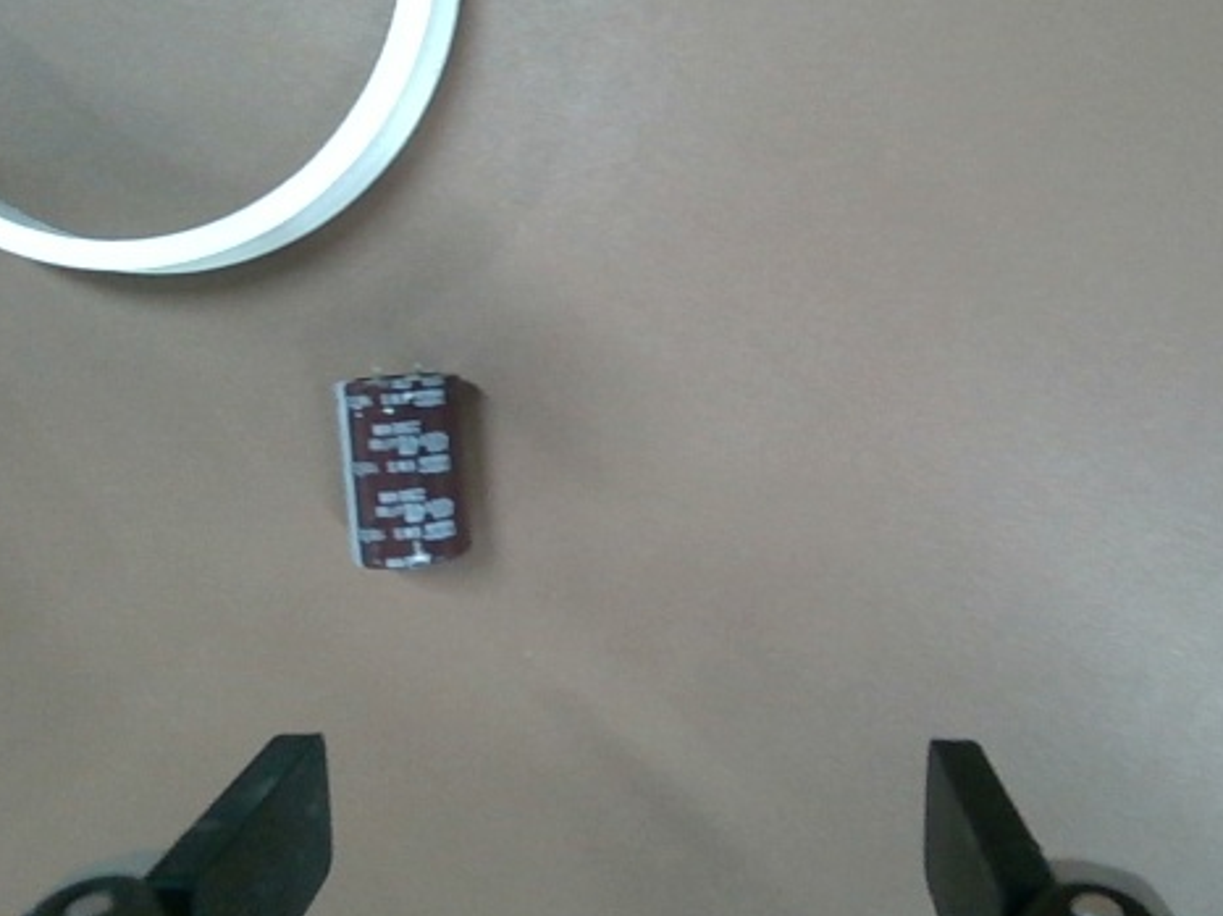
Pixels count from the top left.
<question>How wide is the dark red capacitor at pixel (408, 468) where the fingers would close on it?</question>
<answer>Around 2.7 centimetres.</answer>
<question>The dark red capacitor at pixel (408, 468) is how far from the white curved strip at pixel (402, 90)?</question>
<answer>Around 9.1 centimetres.</answer>
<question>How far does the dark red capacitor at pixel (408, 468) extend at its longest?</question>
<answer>Around 4.6 centimetres.</answer>
